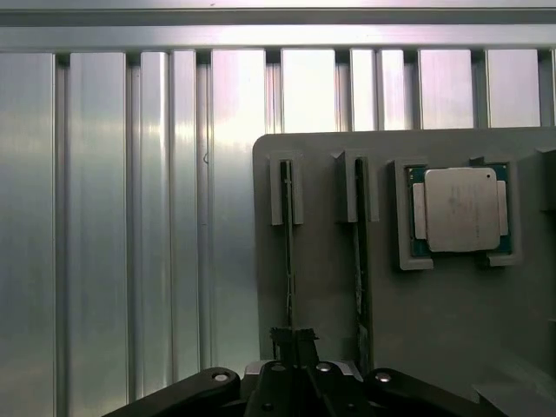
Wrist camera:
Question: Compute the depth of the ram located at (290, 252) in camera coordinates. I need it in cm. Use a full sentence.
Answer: The ram located at (290, 252) lies at roughly 16.7 cm from the camera.

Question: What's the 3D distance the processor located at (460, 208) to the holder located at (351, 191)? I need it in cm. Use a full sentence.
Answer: A string stretched from the processor located at (460, 208) to the holder located at (351, 191) would measure 5.7 cm.

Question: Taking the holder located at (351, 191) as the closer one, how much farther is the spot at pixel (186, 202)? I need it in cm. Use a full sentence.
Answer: Relative to the camera, the spot at pixel (186, 202) is deeper than the holder located at (351, 191) by 2.6 cm.

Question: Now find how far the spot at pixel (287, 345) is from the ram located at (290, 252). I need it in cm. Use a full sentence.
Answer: The straight-line distance between the ram located at (290, 252) and the spot at pixel (287, 345) is 4.6 cm.

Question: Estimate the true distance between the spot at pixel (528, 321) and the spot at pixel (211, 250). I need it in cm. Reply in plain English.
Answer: Straight-line distance, the spot at pixel (528, 321) to the spot at pixel (211, 250): 17.7 cm.

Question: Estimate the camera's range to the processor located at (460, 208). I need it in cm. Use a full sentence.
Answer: The image puts the processor located at (460, 208) at a depth of 17.0 cm.

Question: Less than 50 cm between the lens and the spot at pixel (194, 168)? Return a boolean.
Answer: true

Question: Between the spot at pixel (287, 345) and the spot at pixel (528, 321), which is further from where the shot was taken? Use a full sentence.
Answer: Between the spot at pixel (528, 321) and the spot at pixel (287, 345), the more distant from the lens is the spot at pixel (528, 321).

